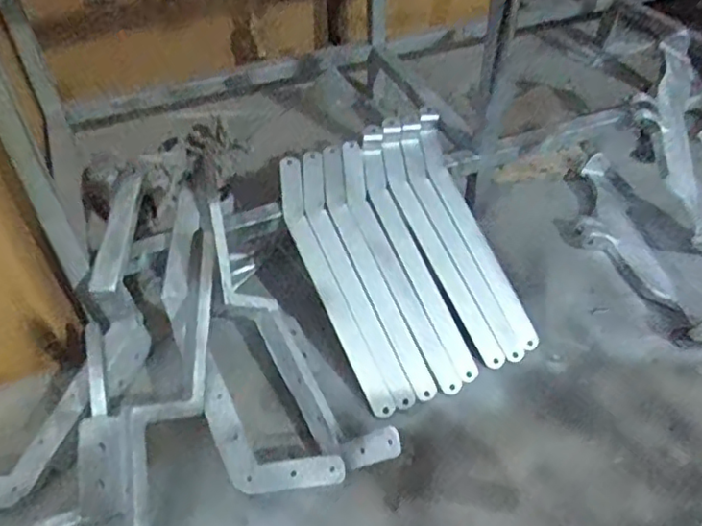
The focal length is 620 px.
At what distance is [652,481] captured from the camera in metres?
0.739

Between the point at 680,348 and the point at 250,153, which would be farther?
the point at 250,153

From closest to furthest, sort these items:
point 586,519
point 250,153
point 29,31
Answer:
point 586,519 < point 29,31 < point 250,153

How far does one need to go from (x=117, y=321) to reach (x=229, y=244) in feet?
0.577

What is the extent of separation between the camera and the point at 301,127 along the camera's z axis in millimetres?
1359

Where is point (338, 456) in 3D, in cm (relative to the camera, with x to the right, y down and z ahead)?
(-1.4, 21.9, 71.0)

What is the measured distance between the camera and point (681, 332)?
2.797 feet

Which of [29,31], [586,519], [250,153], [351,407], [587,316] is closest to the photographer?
[586,519]

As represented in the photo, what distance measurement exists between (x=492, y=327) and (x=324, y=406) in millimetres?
268

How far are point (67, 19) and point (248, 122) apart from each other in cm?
38.3

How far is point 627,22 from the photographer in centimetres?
149.6

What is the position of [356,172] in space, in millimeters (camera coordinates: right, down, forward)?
(9, -137, 942)

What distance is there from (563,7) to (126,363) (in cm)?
149.3

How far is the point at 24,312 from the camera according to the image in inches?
30.96

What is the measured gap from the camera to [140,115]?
1.259 m

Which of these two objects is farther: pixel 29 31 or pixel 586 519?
pixel 29 31

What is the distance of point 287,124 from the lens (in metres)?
1.358

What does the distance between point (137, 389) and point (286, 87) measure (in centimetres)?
74.6

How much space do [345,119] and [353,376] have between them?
69.3cm

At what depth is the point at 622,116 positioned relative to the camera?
105.8 centimetres

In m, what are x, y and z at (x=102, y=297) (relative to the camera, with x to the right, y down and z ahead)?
(-0.309, 0.042, 0.794)

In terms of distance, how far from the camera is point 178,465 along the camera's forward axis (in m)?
0.749

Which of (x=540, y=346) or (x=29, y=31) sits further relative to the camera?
(x=29, y=31)
